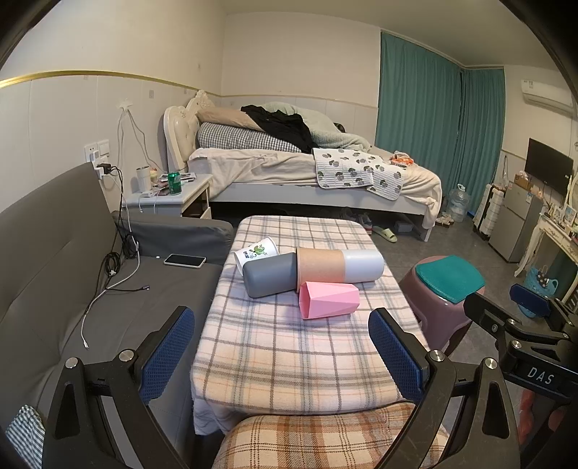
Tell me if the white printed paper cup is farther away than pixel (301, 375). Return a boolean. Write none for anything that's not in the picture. true
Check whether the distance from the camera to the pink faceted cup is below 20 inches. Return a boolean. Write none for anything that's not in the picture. true
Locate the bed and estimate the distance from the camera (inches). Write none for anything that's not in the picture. (307, 170), 56.5 inches
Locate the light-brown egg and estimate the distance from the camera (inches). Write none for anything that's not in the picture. none
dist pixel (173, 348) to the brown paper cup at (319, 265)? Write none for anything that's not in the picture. roughly 13.0 inches
